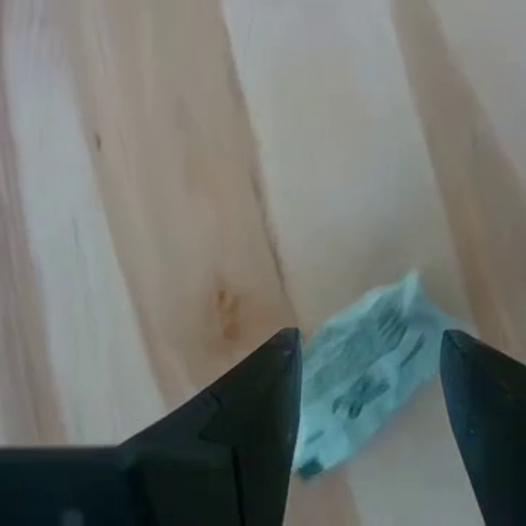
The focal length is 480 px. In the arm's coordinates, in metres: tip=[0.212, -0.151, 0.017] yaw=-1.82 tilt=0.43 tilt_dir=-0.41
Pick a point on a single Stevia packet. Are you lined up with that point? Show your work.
Single Stevia packet: at (363, 373)
Going straight down, the gripper lands at: (368, 346)
Gap right in the image ≈ -0.001 m
Gap up in the image ≈ -0.007 m
Image right, in the arm's axes = (cos(yaw), sin(yaw)) = (cos(-1.82), sin(-1.82)) = (-0.247, -0.969)
Image up, in the arm's axes = (-sin(yaw), cos(yaw)) = (0.969, -0.247)
Move = gap right * image right + gap up * image up = -0.001 * (-0.247, -0.969) + (-0.007) * (0.969, -0.247) = (-0.007, 0.003) m
Goal = tip + move = (0.212, -0.151) + (-0.007, 0.003) = (0.205, -0.148) m
Length of the move = sqrt((-0.007)^2 + 0.003^2) = 0.008 m
Lined up (within 0.02 m)? 0.008 < 0.02, so yes
